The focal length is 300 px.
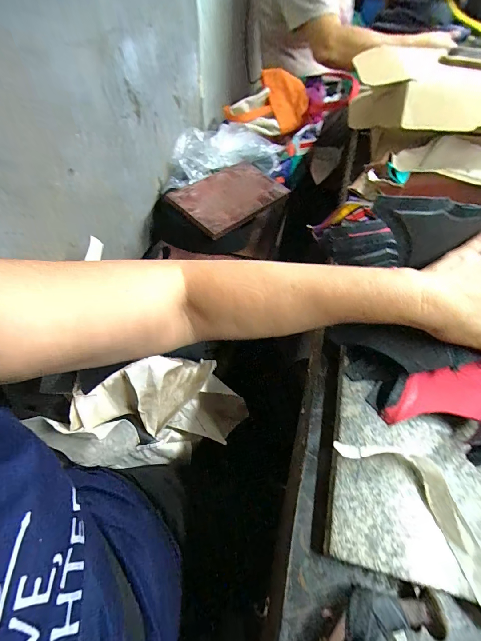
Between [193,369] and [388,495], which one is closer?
[388,495]

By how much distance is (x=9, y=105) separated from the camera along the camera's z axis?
415 mm

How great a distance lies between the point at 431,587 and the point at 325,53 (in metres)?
1.010

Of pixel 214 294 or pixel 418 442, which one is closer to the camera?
pixel 214 294

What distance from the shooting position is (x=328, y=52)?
75.2 cm

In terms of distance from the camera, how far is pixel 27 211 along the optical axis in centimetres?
49.0

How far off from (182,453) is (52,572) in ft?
1.049

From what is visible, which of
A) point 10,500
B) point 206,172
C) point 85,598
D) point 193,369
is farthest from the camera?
point 206,172

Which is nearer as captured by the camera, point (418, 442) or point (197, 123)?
point (418, 442)

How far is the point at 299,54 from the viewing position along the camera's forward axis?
0.930m

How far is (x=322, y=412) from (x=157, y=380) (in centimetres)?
28.9

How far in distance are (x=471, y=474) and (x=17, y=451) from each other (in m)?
0.376

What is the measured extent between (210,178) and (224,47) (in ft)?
1.663

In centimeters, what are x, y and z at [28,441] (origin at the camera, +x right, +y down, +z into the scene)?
(-14.4, 8.2, 20.6)

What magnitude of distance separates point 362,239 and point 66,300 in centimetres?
32.0

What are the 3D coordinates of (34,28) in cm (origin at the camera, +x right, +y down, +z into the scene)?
(-31.7, -45.1, 47.0)

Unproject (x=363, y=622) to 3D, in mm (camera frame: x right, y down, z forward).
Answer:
(88, 216, 217)

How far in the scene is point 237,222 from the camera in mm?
753

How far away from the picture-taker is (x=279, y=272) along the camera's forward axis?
273mm

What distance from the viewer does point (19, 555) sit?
190 mm

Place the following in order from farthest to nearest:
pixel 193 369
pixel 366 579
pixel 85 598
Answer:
pixel 193 369 > pixel 366 579 > pixel 85 598

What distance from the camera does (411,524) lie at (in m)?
0.260

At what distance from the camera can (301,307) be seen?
10.91 inches
